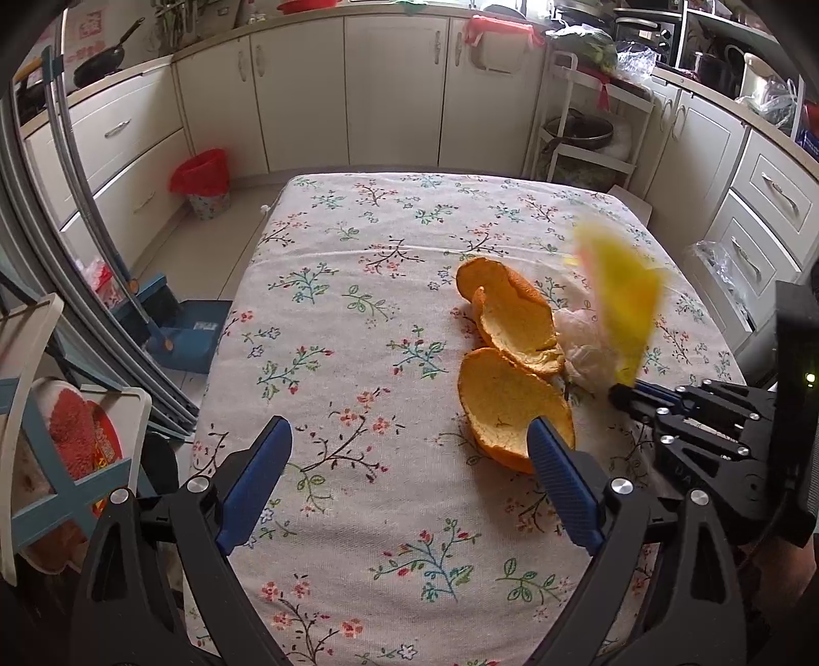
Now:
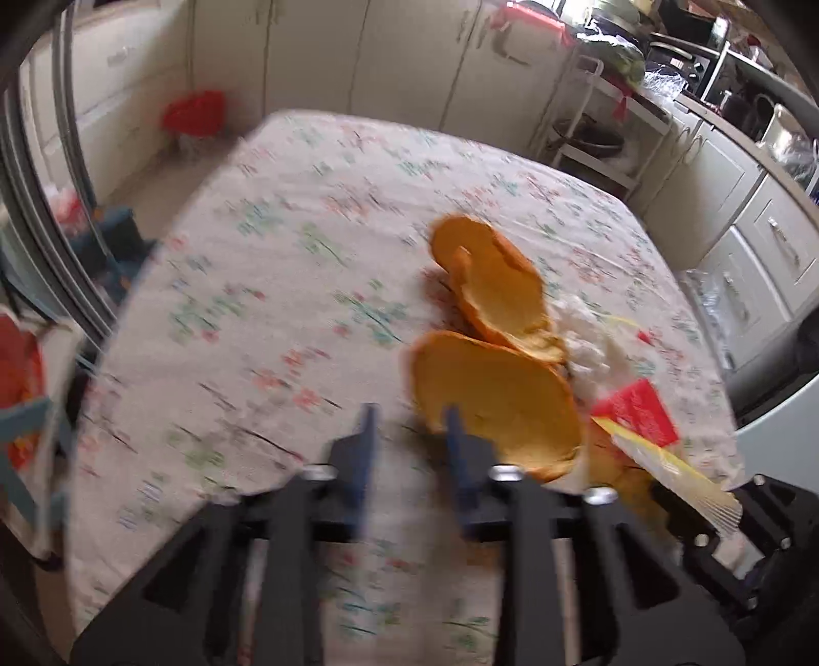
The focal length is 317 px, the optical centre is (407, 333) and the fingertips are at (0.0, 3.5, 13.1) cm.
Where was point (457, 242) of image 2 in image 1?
[477, 283]
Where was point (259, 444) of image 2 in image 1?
[351, 465]
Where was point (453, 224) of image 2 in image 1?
[471, 266]
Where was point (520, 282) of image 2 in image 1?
[531, 310]
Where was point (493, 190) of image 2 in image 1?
[499, 222]
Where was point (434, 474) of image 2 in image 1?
[480, 467]
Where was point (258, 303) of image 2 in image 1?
[327, 359]
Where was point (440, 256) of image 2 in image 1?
[463, 297]
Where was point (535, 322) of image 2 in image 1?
[545, 342]
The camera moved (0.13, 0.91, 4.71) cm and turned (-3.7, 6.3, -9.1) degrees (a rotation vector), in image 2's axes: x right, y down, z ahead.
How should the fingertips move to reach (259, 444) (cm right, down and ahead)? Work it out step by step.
Same point in image 1: (351, 465)
Lens distortion: too large to triangulate
Depth ≈ 11.1 cm
Right of the camera ≈ -5.9 cm
Down from the camera ≈ 4.5 cm
Offset = (right, down, depth) - fingertips = (-5.9, 4.5, 11.1) - (0.0, 3.5, 13.1) = (-5.9, 1.0, -2.0) cm
Is that point where the fingertips would close? no
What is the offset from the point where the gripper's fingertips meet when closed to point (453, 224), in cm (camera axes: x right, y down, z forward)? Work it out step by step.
Same point in image 1: (471, 266)
Lens distortion: too large to triangulate
Depth ≈ 17.4 cm
Right of the camera ≈ 2.6 cm
Down from the camera ≈ -6.3 cm
Offset = (right, down, depth) - fingertips = (2.6, -6.3, 17.4) - (0.0, 3.5, 13.1) = (2.6, -9.8, 4.3) cm
Is that point where the fingertips would close? no
